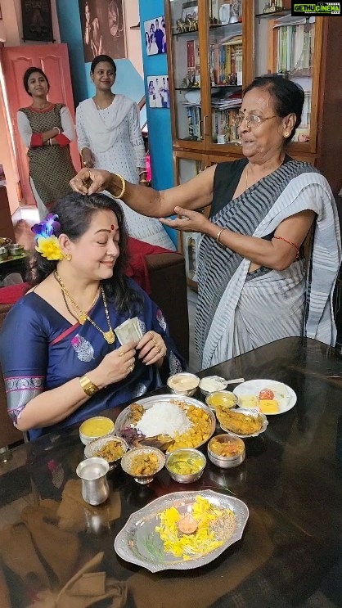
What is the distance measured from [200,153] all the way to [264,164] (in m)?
1.97

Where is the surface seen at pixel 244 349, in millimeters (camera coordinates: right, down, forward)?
(271, 170, 1857)

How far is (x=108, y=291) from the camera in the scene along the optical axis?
1586mm

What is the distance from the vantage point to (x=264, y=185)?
68.5 inches

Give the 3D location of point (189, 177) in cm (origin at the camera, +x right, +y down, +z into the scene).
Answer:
(15, -101, 400)

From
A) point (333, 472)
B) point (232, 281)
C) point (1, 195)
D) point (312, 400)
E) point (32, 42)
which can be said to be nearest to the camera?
point (333, 472)

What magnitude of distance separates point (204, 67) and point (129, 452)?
303 centimetres

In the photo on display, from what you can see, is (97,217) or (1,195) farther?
(1,195)

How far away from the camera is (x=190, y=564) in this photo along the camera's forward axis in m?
0.85

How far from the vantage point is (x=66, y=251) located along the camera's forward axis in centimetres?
149

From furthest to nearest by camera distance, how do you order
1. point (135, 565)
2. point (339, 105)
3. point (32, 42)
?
point (32, 42), point (339, 105), point (135, 565)

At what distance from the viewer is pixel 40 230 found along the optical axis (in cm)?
148

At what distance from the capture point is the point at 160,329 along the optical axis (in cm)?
169

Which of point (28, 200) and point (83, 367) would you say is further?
point (28, 200)

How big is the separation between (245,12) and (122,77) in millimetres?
2616

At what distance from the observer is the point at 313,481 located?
104 cm

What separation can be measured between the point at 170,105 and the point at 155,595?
12.1ft

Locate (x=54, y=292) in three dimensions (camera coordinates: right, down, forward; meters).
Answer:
(-0.34, -0.03, 1.46)

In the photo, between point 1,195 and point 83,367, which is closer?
point 83,367

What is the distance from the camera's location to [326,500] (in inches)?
39.0

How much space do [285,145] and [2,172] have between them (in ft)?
15.6

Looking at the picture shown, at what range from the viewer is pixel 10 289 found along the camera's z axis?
2.16 meters

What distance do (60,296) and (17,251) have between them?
6.63 ft
